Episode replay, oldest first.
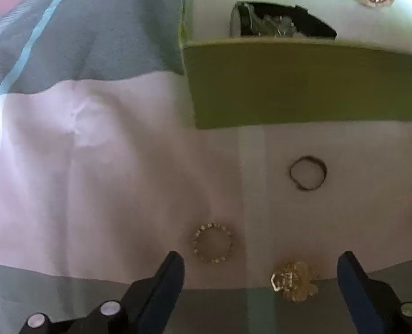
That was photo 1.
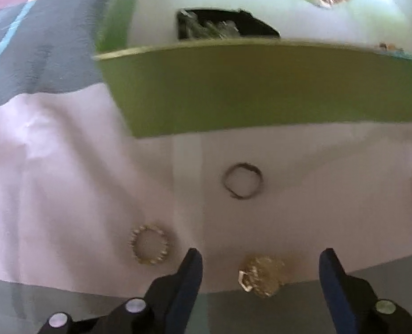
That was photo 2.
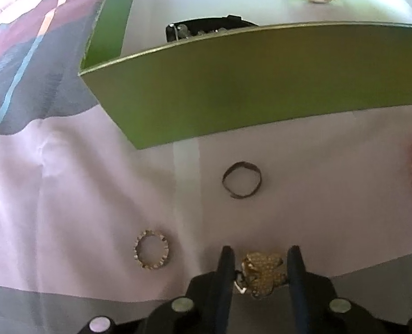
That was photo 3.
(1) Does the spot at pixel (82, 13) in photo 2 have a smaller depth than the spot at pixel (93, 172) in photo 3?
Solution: no
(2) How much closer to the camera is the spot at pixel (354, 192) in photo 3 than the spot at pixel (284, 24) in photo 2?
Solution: 6.4 cm
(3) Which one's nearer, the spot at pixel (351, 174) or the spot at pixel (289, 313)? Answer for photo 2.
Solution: the spot at pixel (289, 313)
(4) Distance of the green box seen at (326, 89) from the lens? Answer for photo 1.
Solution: 12.4 cm
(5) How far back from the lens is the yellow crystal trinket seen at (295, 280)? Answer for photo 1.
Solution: 12.1 cm
